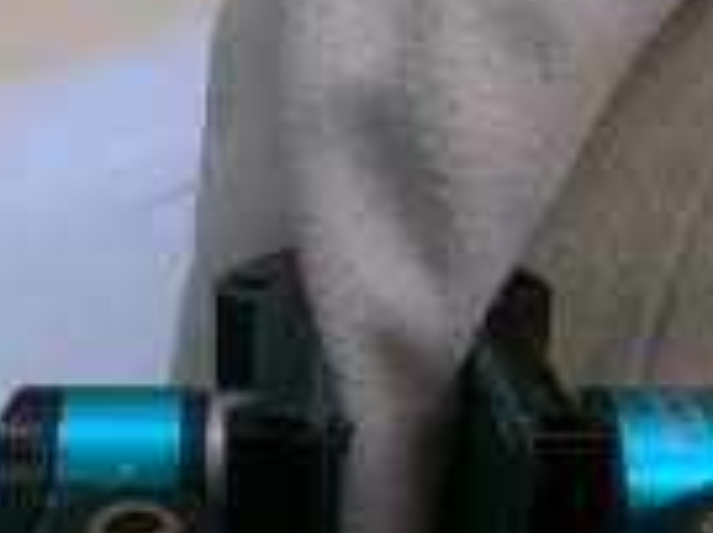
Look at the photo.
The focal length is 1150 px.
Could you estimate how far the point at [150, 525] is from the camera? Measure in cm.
7.3 centimetres

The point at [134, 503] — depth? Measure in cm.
7.4 centimetres

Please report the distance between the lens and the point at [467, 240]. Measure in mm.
92 millimetres

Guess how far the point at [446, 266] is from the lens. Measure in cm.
9.3 centimetres

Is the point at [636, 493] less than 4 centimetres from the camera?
No

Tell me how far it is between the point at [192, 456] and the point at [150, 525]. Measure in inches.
0.3 inches

